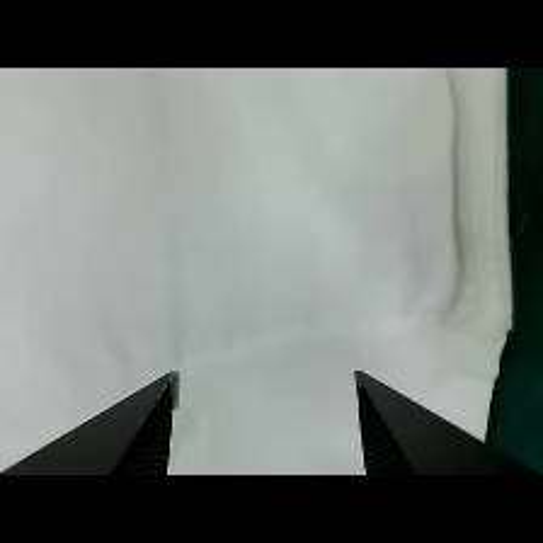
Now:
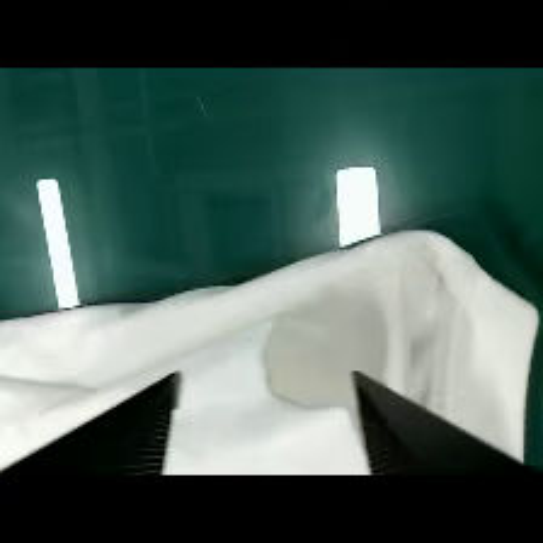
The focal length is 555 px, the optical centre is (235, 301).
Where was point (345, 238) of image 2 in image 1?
out of view
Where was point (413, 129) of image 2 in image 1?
out of view
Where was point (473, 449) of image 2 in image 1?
on the gripper
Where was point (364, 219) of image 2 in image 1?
out of view
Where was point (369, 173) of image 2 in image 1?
out of view
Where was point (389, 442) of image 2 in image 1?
on the gripper
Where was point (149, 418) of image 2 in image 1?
on the gripper
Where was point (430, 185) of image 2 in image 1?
out of view
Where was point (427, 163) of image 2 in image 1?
out of view
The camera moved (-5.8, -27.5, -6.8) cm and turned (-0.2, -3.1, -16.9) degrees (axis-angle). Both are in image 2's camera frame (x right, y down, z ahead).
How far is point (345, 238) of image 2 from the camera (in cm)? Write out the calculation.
In image 1: out of view, so can't triangulate
Depth by eye ≈ 23.4 cm
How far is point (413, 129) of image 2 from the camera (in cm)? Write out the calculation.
In image 1: out of view, so can't triangulate
Depth by eye ≈ 20.8 cm
